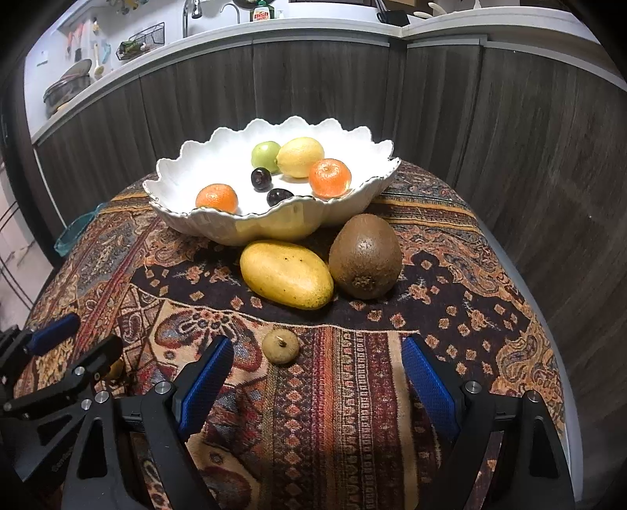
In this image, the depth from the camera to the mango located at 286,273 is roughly six inches.
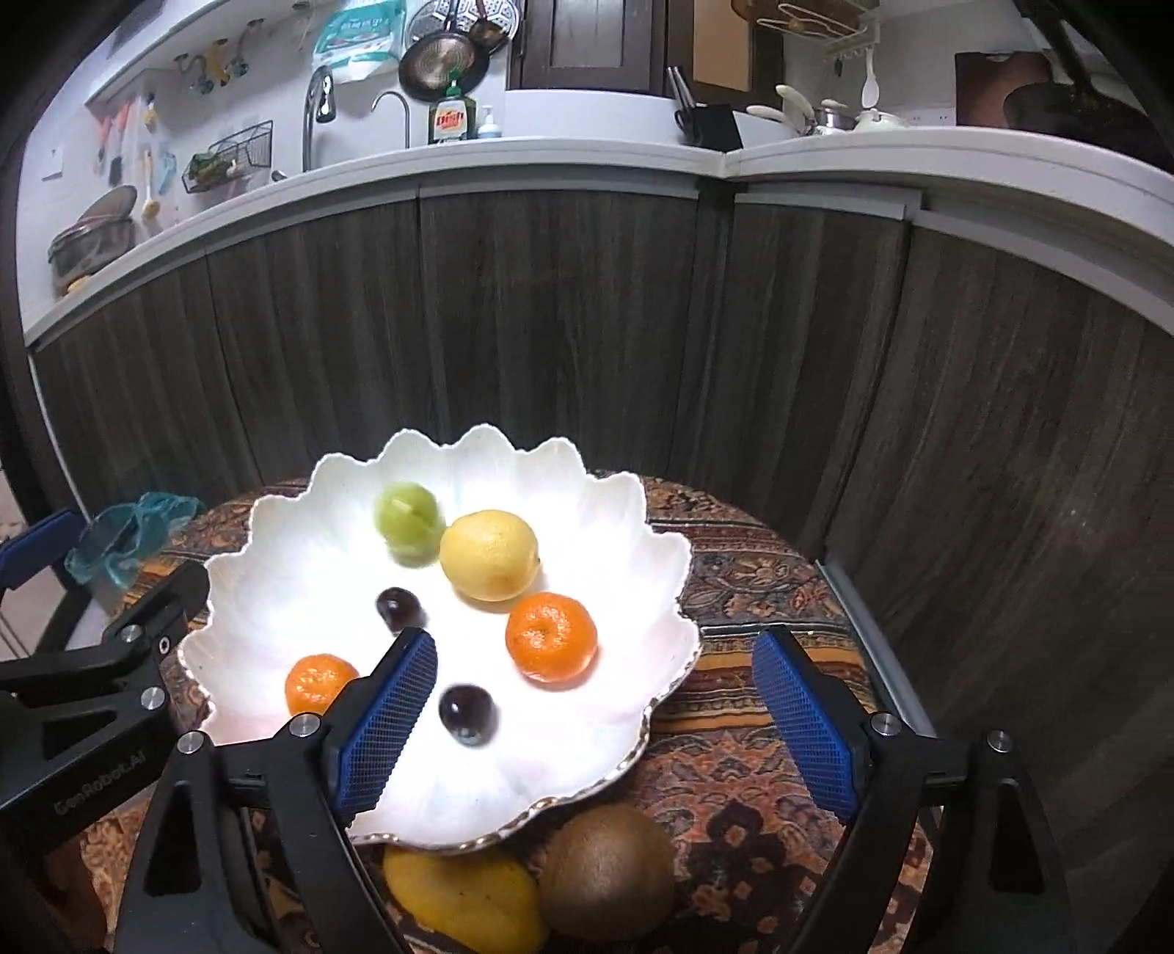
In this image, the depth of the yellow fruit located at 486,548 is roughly ten inches.
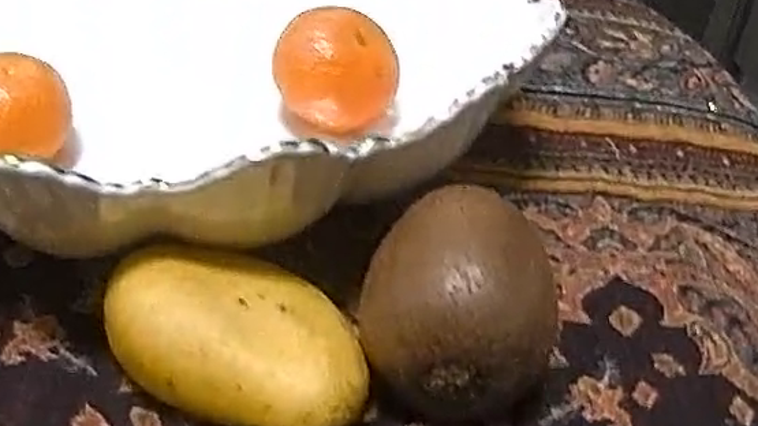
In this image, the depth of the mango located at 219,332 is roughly eight inches.
